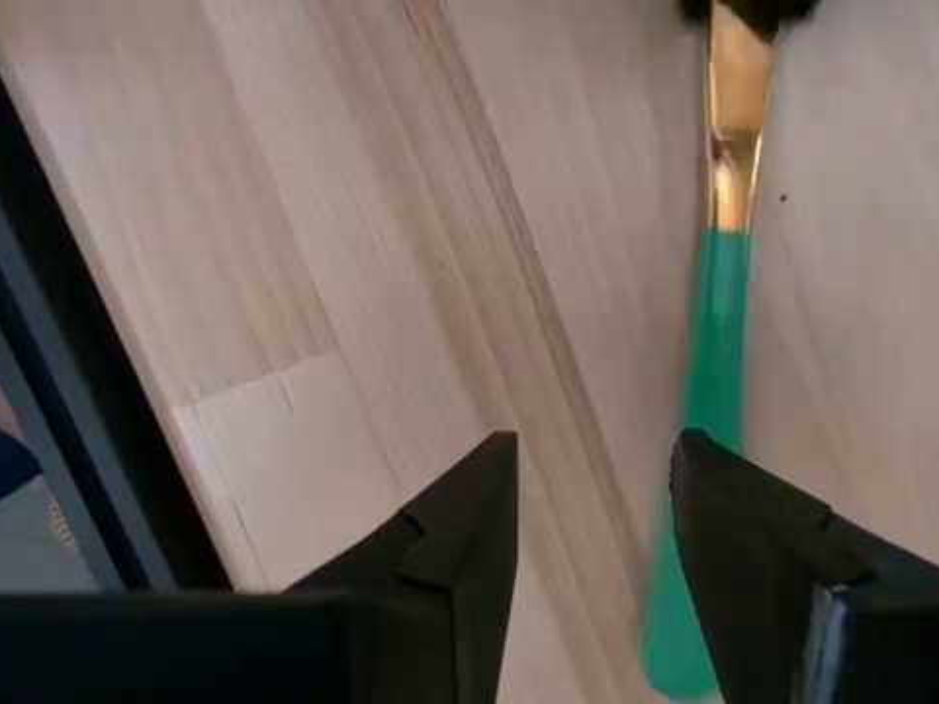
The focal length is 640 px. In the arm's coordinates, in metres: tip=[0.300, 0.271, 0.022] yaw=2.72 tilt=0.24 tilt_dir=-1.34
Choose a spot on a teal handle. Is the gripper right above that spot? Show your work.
Teal handle: at (711, 372)
Where the gripper would land: (611, 418)
Offset right in the picture ≈ 0.020 m
Offset up in the picture ≈ 0.011 m
Picture right, in the arm's axes = (cos(yaw), sin(yaw)) = (cos(2.72), sin(2.72)) = (-0.912, 0.409)
Picture up, in the arm's axes = (-sin(yaw), cos(yaw)) = (-0.409, -0.912)
Move = offset right × picture right + offset up × picture up = 0.020 × (-0.912, 0.409) + 0.011 × (-0.409, -0.912) = (-0.023, -0.002) m
Goal = tip + move = (0.300, 0.271) + (-0.023, -0.002) = (0.277, 0.269) m
Length of the move = √((-0.023)² + (-0.002)²) = 0.023 m
Lined up (within 0.02 m)? 0.023 ≥ 0.02, so no
